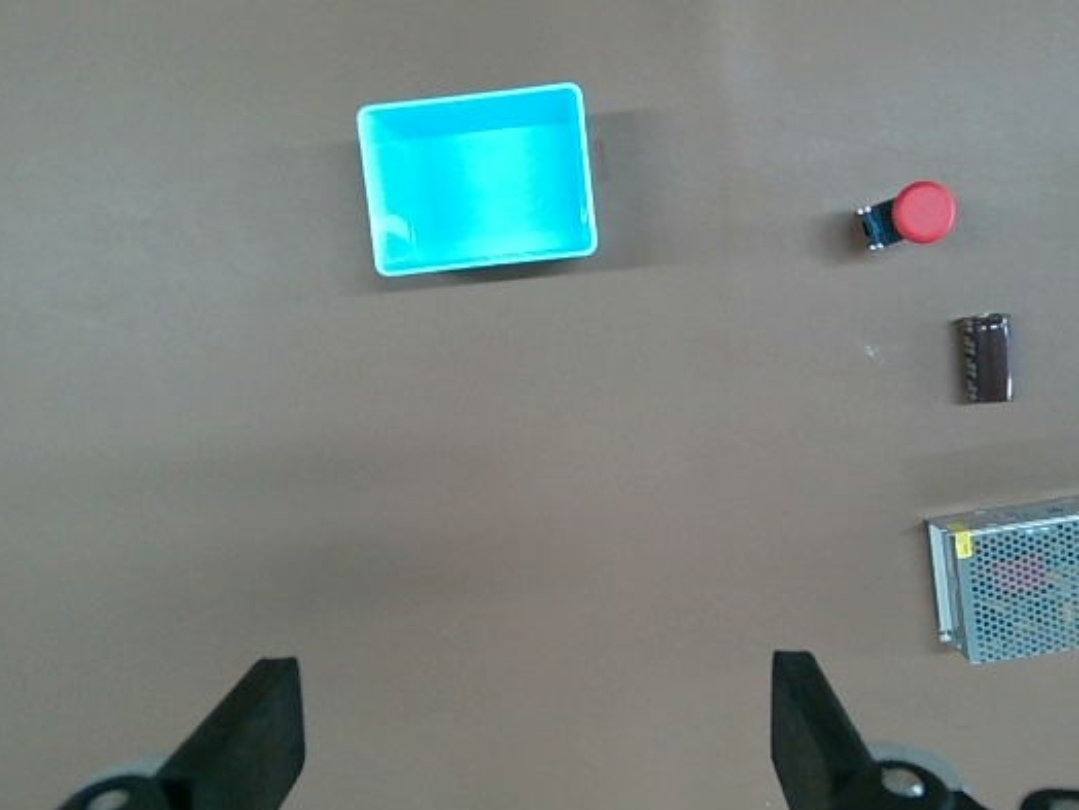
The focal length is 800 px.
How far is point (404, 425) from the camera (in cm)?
59.5
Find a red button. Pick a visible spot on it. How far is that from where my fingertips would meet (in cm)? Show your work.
Where the fingertips would meet: at (541, 673), depth ≈ 16.4 cm
Red button: at (925, 207), depth ≈ 49.3 cm
Forward = object depth − fingertip depth = 49.3 − 16.4 = 32.9 cm
Right of the fingertips ≈ 21.8 cm
Down from the fingertips ≈ -16.4 cm
Total distance = √(forward² + right² + down²) = √(32.9² + 21.8² + (-16.4)²) = 42.7 cm
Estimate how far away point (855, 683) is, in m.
0.607
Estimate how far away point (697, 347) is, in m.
0.584
